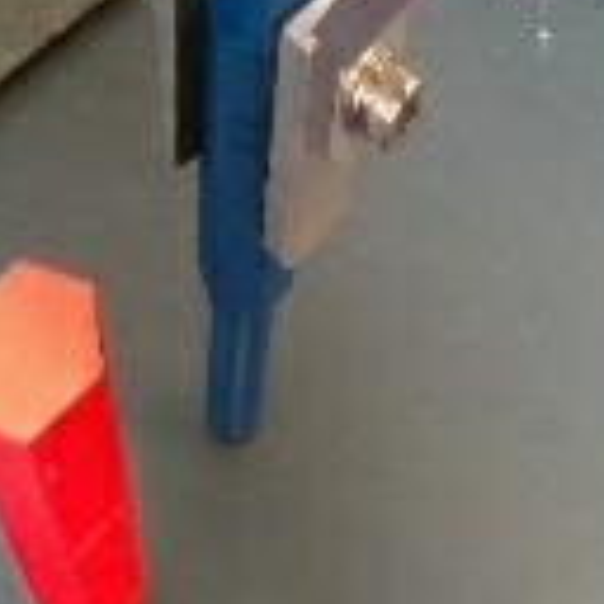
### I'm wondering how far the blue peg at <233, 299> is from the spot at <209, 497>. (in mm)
around 51 millimeters

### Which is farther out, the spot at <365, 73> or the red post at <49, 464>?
the spot at <365, 73>

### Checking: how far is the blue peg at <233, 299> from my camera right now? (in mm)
around 165 millimeters

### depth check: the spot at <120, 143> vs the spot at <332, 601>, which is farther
the spot at <120, 143>

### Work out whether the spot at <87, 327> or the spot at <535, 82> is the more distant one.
the spot at <535, 82>

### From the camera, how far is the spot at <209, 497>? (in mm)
around 196 millimeters

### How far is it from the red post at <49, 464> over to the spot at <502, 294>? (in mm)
around 172 millimeters

